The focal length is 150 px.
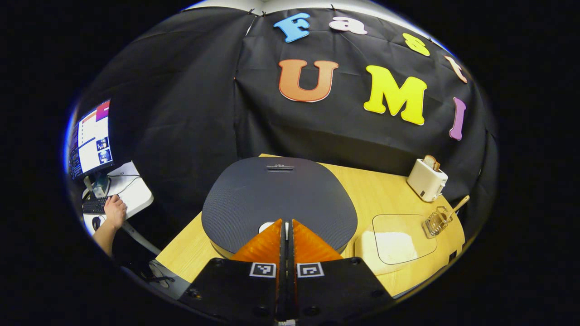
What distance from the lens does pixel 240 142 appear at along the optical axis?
87.3 cm

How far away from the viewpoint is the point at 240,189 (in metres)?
0.195

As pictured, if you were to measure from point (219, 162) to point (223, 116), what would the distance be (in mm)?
346

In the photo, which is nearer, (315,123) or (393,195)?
(393,195)

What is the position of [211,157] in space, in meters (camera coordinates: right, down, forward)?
(-0.490, -0.051, 0.820)

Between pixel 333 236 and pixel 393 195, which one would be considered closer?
pixel 333 236

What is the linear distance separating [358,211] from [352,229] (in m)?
0.295

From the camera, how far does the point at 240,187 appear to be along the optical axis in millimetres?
200

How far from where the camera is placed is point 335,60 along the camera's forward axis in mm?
516

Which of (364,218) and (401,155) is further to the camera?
(401,155)

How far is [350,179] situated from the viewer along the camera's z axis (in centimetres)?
59.6

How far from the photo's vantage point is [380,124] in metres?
0.563

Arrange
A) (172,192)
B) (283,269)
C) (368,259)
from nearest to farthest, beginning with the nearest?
(283,269) → (368,259) → (172,192)

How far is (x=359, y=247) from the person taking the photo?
23.6 centimetres

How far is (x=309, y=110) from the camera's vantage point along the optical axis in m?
0.670

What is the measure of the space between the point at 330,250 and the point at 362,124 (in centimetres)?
67.7

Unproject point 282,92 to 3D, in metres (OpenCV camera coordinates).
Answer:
(-0.036, -0.436, 0.672)

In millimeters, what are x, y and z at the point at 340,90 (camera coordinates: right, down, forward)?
(253, -408, 576)

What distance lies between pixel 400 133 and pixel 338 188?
23.76 inches

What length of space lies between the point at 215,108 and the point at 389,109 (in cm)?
93.6

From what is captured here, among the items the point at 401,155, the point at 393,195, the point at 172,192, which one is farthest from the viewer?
the point at 172,192

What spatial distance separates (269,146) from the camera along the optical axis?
84.6 centimetres

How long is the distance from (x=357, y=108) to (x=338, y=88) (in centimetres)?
14.7
